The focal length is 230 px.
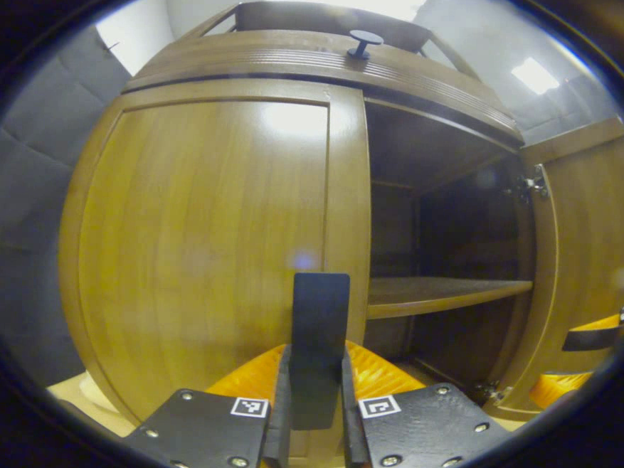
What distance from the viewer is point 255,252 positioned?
12.6cm

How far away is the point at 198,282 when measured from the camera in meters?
0.12

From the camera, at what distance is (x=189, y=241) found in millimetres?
121

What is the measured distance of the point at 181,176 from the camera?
125 mm

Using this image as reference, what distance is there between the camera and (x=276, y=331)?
0.395ft

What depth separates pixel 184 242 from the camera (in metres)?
0.12

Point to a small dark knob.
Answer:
[365, 40]
